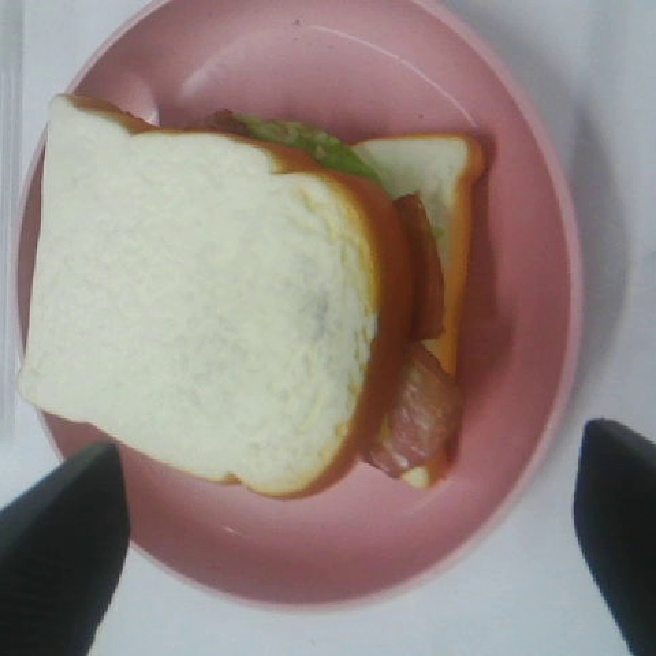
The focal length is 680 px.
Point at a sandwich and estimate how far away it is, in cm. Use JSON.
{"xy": [208, 293], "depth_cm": 19.7}
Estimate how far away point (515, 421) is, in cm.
20.1
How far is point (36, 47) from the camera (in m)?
0.291
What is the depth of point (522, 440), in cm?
19.5
